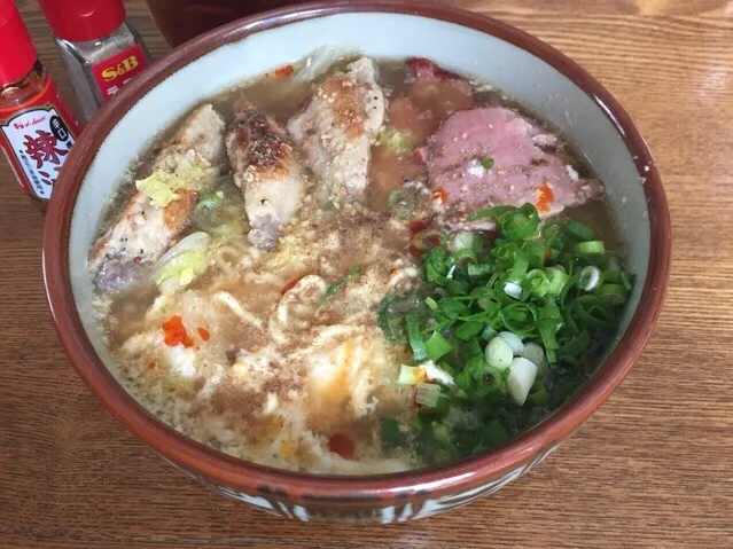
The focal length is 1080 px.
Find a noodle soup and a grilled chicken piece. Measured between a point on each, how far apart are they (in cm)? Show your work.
Noodle soup: at (356, 269), depth ~ 35.0 cm
Grilled chicken piece: at (163, 221), depth ~ 35.2 cm
Offset in the image plane ~ 6.5 cm
Depth offset = 35.2 - 35.0 = 0.2 cm
Straight-line distance = sqrt(offset in the image plane**2 + depth offset**2) = sqrt(6.5**2 + 0.2**2) = 6.5 cm
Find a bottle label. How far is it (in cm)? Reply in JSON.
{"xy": [118, 70], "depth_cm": 38.7}
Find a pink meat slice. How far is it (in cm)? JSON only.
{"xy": [507, 169], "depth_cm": 36.6}
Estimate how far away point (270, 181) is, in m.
0.356
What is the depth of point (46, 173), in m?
0.380
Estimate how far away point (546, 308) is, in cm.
32.7
